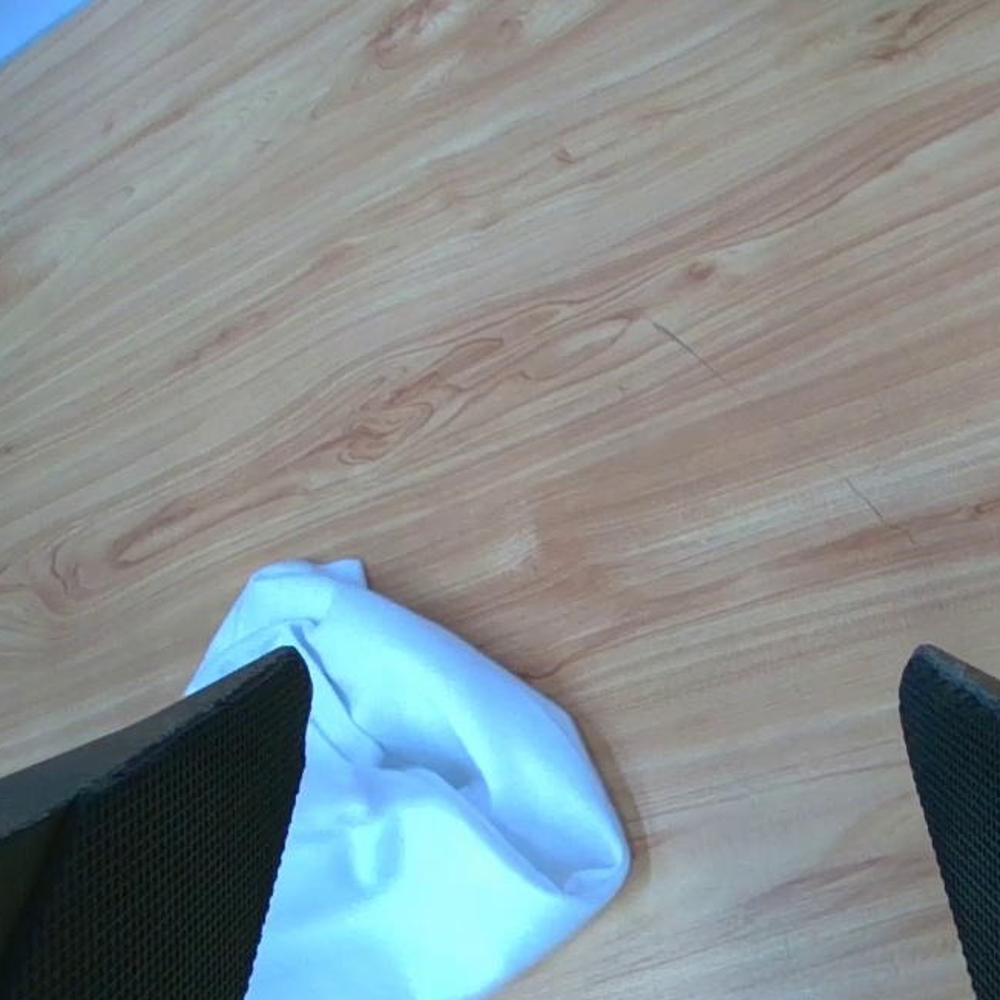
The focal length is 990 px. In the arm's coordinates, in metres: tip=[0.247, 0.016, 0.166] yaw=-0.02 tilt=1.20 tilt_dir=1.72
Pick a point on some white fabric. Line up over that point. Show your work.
White fabric: pixel (453, 861)
Going straight down, the gripper lands at: (840, 744)
Gap right in the image: about -0.118 m
Gap up in the image: about -0.032 m
Image right, in the arm's axes = (cos(yaw), sin(yaw)) = (cos(-0.02), sin(-0.02)) = (1.000, -0.020)
Image up, in the arm's axes = (-sin(yaw), cos(yaw)) = (0.020, 1.000)
Move = gap right * image right + gap up * image up = -0.118 * (1.000, -0.020) + (-0.032) * (0.020, 1.000) = (-0.119, -0.030) m
Target = tip + move = (0.247, 0.016) + (-0.119, -0.030) = (0.128, -0.014) m
Distance to move = sqrt((-0.119)^2 + (-0.030)^2) = 0.123 m
Lined up already (within 0.02 m)? 0.123 >= 0.02, so no
